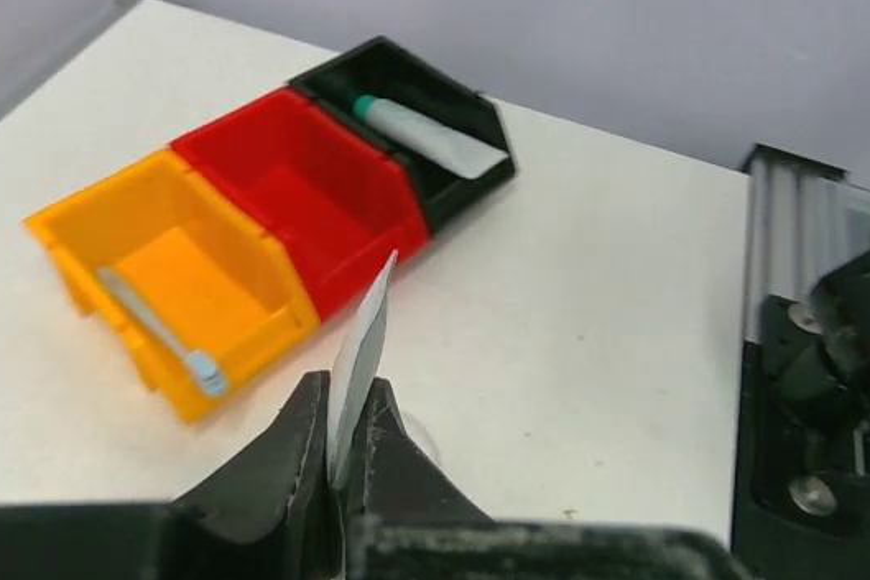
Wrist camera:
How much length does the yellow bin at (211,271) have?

18.5 centimetres

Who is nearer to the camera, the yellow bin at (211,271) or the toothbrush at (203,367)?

the toothbrush

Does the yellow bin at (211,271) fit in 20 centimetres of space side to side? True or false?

true

